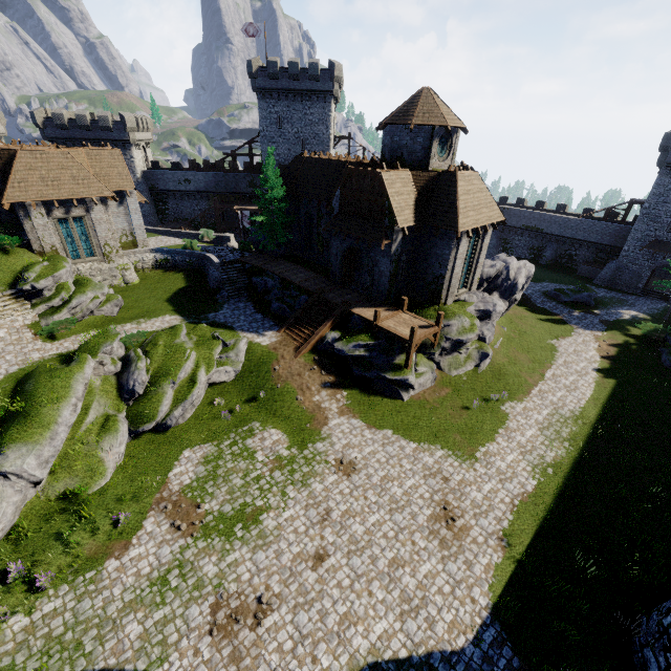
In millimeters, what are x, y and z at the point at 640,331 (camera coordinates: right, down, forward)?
(29277, -353, 32250)

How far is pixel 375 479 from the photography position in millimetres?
17047

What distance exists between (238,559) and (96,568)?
5.40 m

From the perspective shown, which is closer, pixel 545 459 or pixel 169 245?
pixel 545 459

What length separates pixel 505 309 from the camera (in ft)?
97.8

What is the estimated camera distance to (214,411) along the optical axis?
20.6 m

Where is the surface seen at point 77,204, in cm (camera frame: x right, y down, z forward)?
(-2051, -1036, 2662)

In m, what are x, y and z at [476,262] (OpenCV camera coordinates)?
(11.24, -5.81, 26.75)

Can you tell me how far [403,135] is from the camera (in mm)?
23438

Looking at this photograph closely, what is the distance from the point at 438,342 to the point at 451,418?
5543mm

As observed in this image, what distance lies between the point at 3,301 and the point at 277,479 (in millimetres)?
22720

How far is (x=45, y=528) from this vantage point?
13.8 meters

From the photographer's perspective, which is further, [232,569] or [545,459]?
[545,459]

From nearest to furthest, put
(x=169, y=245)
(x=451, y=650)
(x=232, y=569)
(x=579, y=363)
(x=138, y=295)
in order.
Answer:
(x=451, y=650)
(x=232, y=569)
(x=579, y=363)
(x=138, y=295)
(x=169, y=245)

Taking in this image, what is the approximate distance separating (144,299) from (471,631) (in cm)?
3090

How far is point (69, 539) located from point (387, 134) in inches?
1150

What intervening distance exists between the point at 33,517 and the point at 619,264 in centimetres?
5810

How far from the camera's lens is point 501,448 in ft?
62.9

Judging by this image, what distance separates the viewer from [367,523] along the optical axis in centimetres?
1509

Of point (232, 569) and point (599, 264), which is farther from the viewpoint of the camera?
point (599, 264)

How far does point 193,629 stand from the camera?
11656 mm

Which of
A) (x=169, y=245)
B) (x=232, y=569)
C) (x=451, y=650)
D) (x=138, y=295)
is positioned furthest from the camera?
(x=169, y=245)

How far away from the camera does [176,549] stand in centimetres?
1384
